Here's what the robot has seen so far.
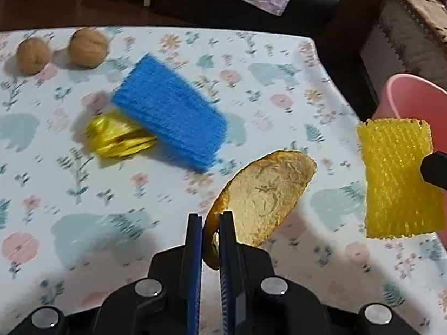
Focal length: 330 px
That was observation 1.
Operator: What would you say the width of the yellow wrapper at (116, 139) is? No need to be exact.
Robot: 42 millimeters
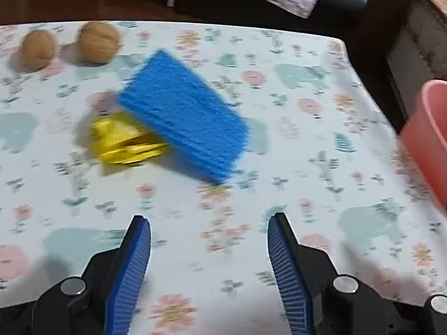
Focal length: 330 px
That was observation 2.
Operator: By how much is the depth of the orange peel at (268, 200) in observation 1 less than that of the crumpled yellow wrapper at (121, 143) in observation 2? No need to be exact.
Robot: 60 millimeters
